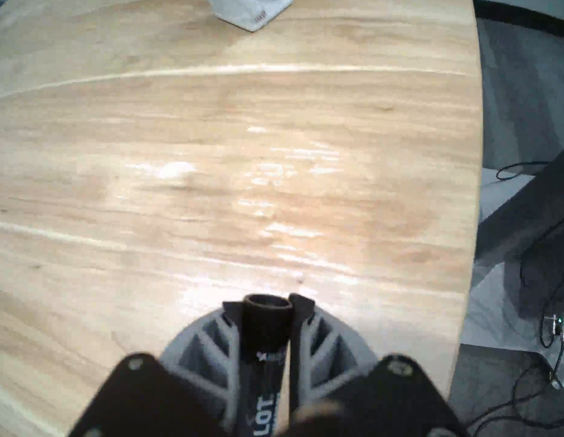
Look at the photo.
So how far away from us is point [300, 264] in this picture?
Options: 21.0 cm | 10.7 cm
21.0 cm
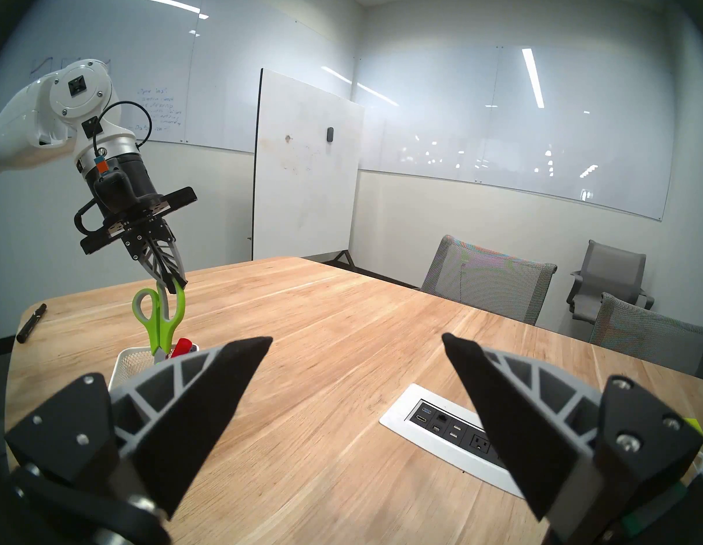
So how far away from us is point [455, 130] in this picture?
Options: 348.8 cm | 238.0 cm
238.0 cm
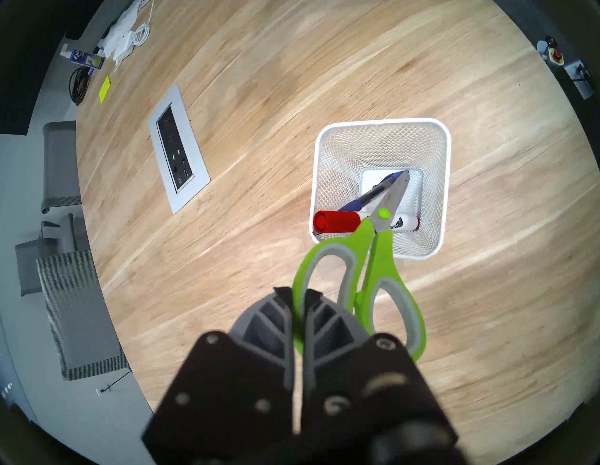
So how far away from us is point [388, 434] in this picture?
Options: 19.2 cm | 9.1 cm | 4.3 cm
4.3 cm
